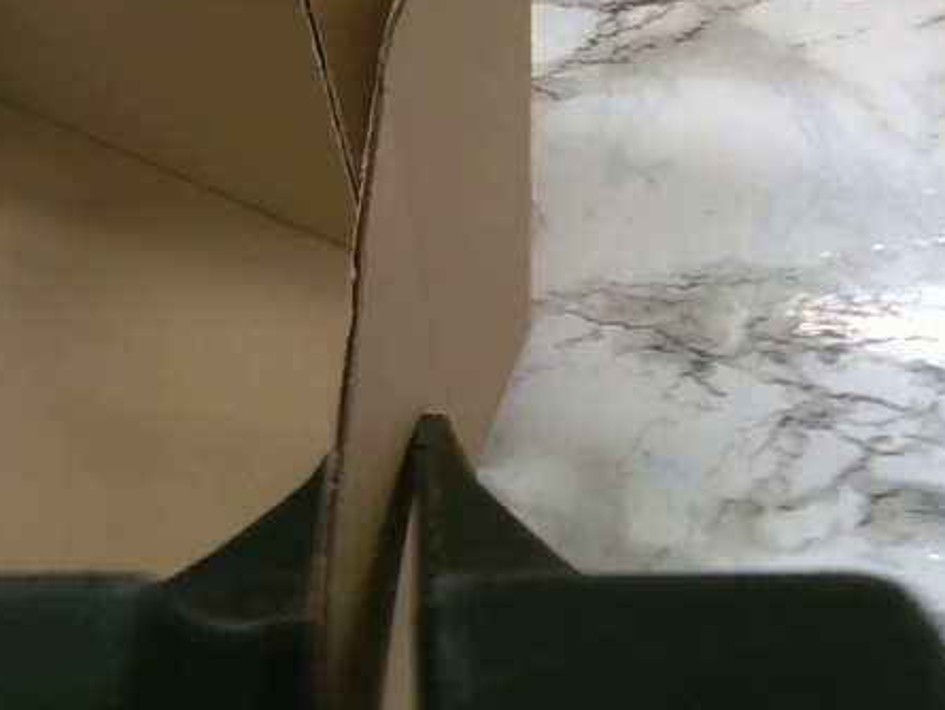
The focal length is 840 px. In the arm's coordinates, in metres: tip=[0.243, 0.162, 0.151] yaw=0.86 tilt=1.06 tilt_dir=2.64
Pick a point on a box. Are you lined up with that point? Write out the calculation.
Box: at (69, 307)
Going straight down, the gripper lands at: (562, 440)
Offset right in the image ≈ -0.183 m
Offset up in the image ≈ 0.052 m
Image right, in the arm's axes = (cos(yaw), sin(yaw)) = (cos(0.86), sin(0.86)) = (0.652, 0.758)
Image up, in the arm's axes = (-sin(yaw), cos(yaw)) = (-0.758, 0.652)
Move = offset right × image right + offset up × image up = -0.183 × (0.652, 0.758) + 0.052 × (-0.758, 0.652) = (-0.159, -0.105) m
New position = tip + move = (0.243, 0.162) + (-0.159, -0.105) = (0.084, 0.057) m
Length of the move = √((-0.159)² + (-0.105)²) = 0.191 m
Lined up (within 0.02 m)? 0.191 ≥ 0.02, so no
